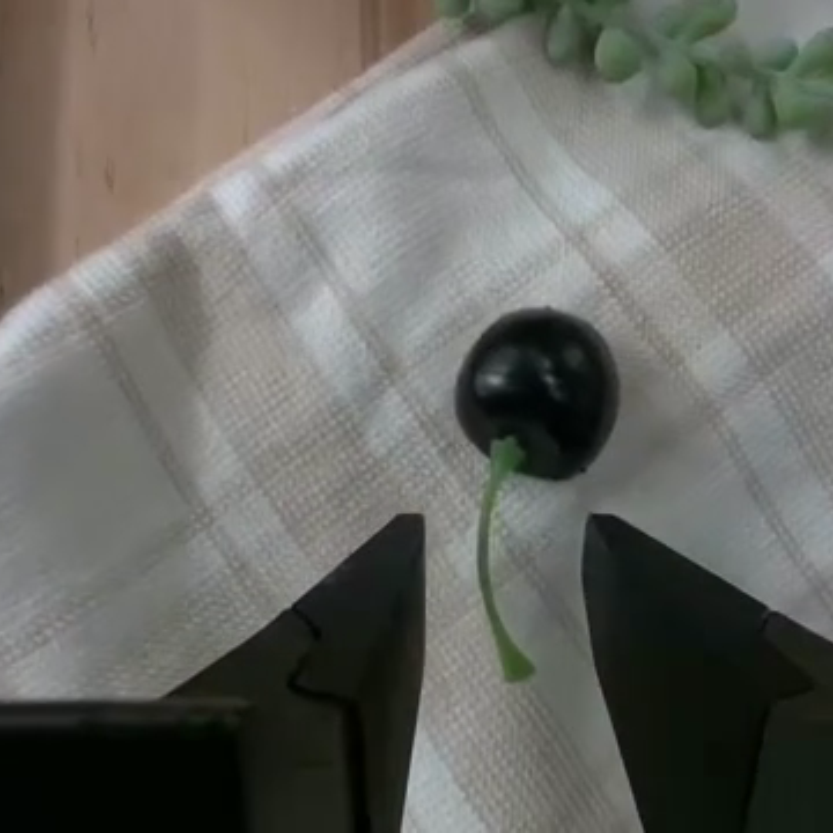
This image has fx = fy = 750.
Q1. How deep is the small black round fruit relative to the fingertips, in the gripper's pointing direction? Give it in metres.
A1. 0.006 meters

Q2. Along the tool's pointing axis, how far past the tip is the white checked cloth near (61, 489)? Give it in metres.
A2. 0.005 meters

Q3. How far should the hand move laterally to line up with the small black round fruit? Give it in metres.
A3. 0.003 meters right

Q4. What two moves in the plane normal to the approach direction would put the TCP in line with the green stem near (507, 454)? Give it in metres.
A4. 0.002 meters left / 0.014 meters up

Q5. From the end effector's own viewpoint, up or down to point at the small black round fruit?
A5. Up

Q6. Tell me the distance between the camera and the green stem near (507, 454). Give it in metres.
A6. 0.108 meters

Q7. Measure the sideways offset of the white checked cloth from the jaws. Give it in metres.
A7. 0.068 meters left

